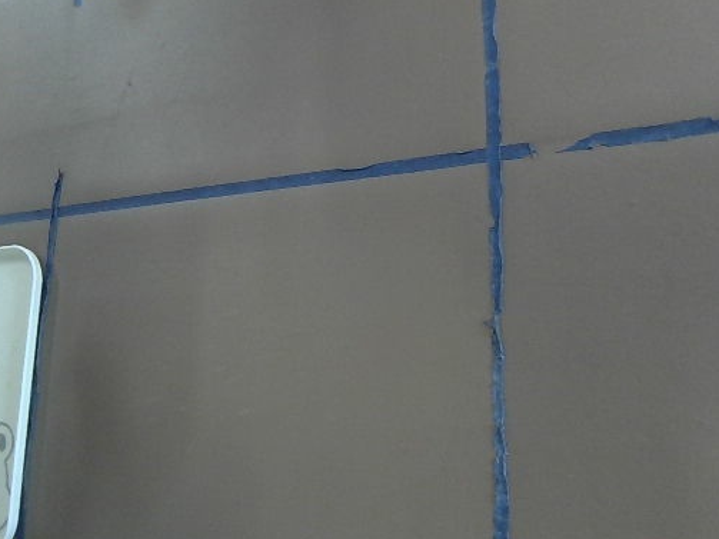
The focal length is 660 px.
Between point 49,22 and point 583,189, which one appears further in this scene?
point 49,22

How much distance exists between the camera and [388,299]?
44.4 centimetres

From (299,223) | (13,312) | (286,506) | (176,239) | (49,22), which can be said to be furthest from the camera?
(49,22)

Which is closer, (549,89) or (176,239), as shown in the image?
(549,89)

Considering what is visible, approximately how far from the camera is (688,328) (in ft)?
1.21

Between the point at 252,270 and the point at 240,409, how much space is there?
0.333ft

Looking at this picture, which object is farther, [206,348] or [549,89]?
[206,348]

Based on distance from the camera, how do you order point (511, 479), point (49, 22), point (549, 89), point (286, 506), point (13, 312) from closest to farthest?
point (511, 479), point (549, 89), point (286, 506), point (13, 312), point (49, 22)

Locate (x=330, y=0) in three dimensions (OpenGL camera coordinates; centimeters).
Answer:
(-2.2, 20.7, -50.4)

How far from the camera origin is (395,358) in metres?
0.44

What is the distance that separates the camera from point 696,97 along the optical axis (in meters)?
0.38

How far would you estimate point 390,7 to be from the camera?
48.0 centimetres

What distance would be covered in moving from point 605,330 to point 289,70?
300 mm

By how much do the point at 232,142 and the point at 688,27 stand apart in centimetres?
32.6

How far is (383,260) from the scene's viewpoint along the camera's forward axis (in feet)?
1.48

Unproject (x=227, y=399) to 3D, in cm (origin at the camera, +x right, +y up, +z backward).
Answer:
(-9.6, -9.5, -48.5)

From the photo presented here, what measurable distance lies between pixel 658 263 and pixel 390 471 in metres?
0.20

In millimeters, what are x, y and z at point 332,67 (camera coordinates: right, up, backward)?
(-20, 152, -493)

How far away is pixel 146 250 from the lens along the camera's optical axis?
54.1 centimetres

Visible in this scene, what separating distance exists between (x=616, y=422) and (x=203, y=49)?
16.73 inches

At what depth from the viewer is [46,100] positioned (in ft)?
2.05

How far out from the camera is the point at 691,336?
36.6 cm

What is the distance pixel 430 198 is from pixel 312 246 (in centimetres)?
9.4
